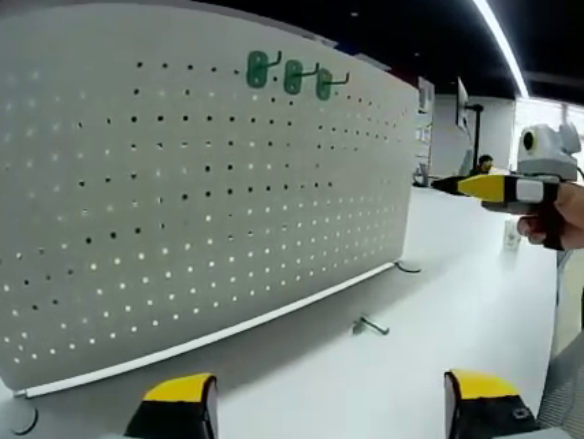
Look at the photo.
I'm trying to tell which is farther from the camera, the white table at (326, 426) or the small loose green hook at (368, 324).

That's the small loose green hook.

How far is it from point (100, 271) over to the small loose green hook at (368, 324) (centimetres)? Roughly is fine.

I get 33 centimetres.

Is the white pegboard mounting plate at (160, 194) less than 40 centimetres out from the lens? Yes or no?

Yes

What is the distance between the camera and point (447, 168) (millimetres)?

Its depth is about 4826 millimetres.

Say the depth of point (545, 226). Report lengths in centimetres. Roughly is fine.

Point (545, 226) sits about 26 centimetres away.

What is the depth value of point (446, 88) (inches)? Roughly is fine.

Close to 182 inches.

